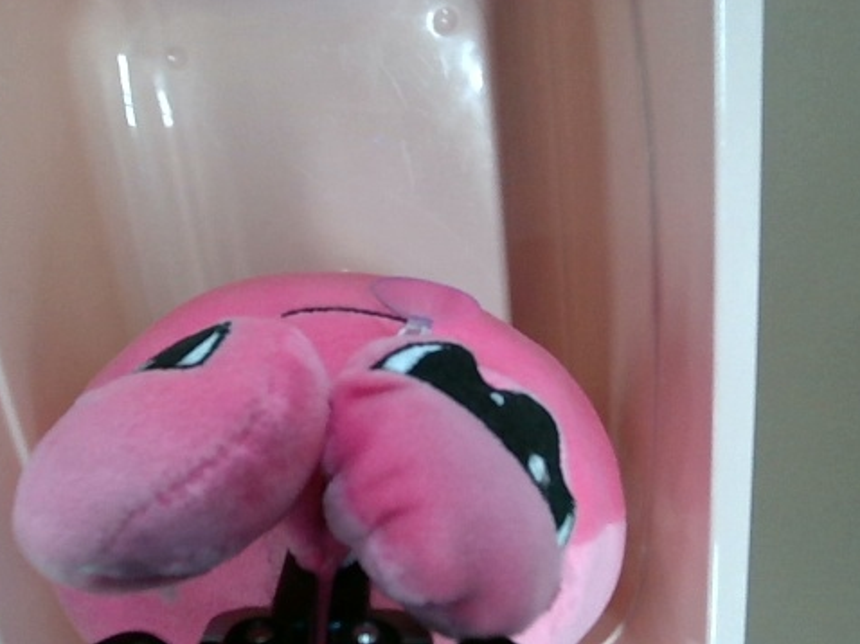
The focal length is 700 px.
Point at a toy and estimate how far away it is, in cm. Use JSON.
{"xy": [330, 420], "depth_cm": 14.8}
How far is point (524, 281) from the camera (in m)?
0.315
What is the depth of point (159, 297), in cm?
31.8
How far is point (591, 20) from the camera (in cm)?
26.2
